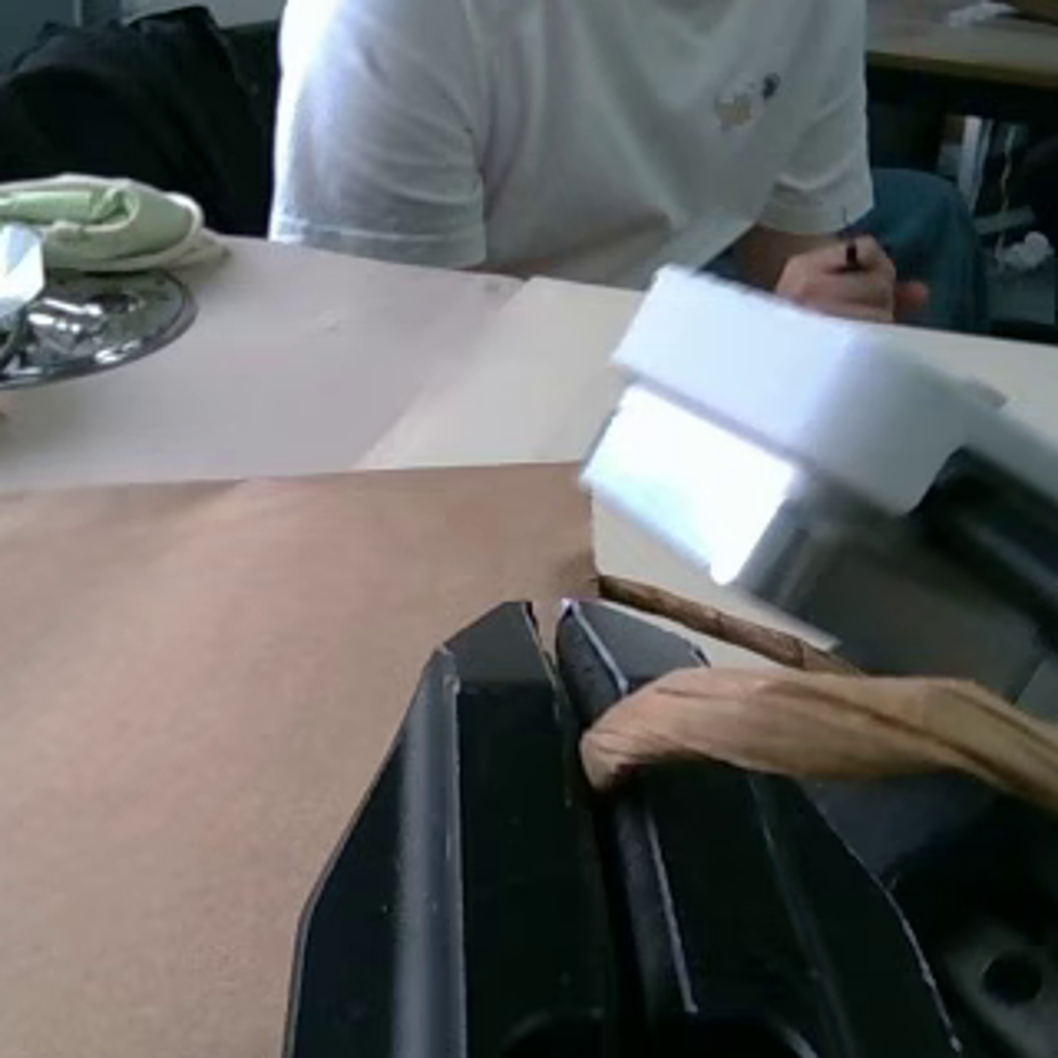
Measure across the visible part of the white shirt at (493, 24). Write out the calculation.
Physical span ≈ 39.2 cm
Endpoints: (293, 2), (861, 66)
Span in the image = √((861 - 293)² + (66 - 2)²) = 572 px
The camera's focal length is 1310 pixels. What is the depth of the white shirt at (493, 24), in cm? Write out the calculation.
Distance from the camera = focal length × physical span / span in the image = 1310 × 39.2 / 572 = 89.8 cm
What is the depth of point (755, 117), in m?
0.872
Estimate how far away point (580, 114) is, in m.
0.829
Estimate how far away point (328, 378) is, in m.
0.556
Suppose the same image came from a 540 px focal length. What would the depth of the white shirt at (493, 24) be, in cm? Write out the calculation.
Distance from the camera = focal length × physical span / span in the image = 540 × 39.2 / 572 = 37.0 cm
